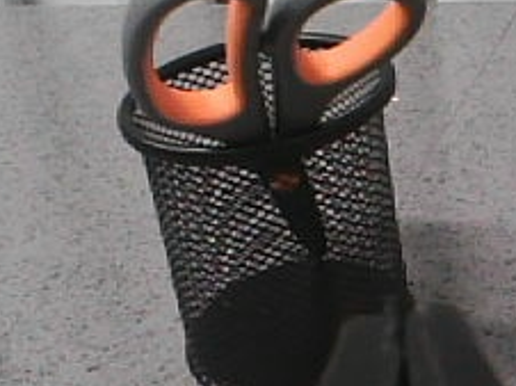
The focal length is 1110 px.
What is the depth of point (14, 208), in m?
0.51
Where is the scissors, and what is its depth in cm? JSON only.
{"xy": [313, 71], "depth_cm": 31.1}
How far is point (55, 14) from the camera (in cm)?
76.7
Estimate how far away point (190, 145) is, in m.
0.32
